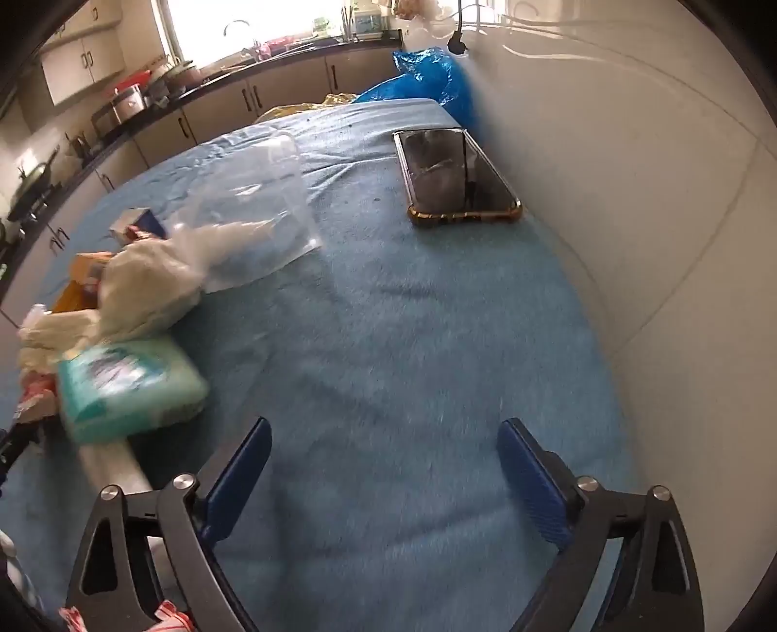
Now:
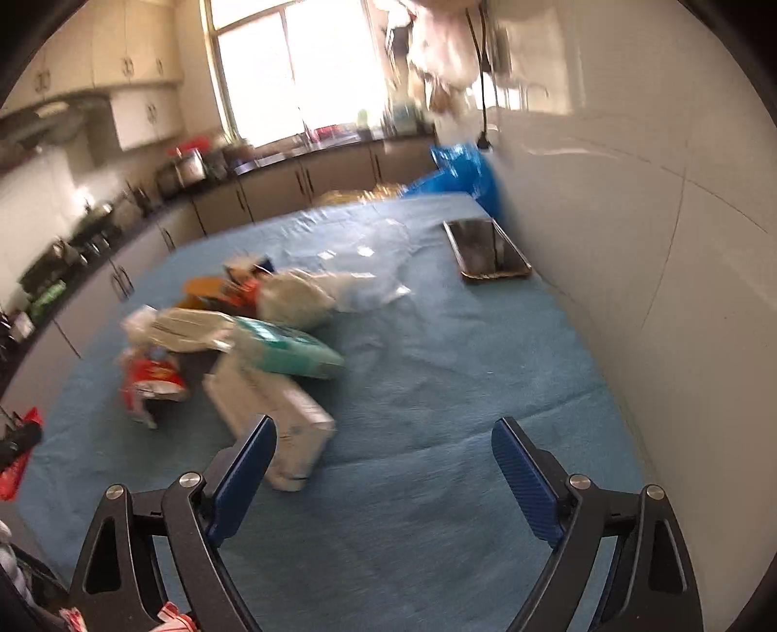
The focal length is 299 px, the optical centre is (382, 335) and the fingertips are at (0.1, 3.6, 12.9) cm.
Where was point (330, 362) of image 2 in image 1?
[179, 404]
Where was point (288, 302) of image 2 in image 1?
[123, 306]
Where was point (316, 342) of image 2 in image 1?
[166, 363]
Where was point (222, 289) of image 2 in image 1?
[95, 272]
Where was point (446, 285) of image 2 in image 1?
[385, 231]
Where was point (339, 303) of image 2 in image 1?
[214, 276]
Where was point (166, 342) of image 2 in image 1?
[38, 364]
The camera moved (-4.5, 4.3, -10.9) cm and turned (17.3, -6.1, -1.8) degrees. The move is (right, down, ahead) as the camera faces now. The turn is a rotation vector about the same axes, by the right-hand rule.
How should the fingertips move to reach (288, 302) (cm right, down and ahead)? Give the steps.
In image 1: (123, 306)
Lens distortion: too large to triangulate
Estimated depth ≈ 23.4 cm
Right of the camera ≈ -7.7 cm
Down from the camera ≈ -2.7 cm
From the fingertips = (right, down, depth) - fingertips = (-7.7, -2.7, 23.4) - (0.1, 3.6, 12.9) = (-7.8, -6.3, 10.5) cm
Between the fingers? no
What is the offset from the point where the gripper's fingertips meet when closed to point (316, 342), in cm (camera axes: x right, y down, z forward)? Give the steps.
In image 1: (166, 363)
Lens distortion: too large to triangulate
Estimated depth ≈ 22.8 cm
Right of the camera ≈ -5.2 cm
Down from the camera ≈ 0.5 cm
From the fingertips = (right, down, depth) - fingertips = (-5.2, 0.5, 22.8) - (0.1, 3.6, 12.9) = (-5.3, -3.1, 9.9) cm
Between the fingers? no
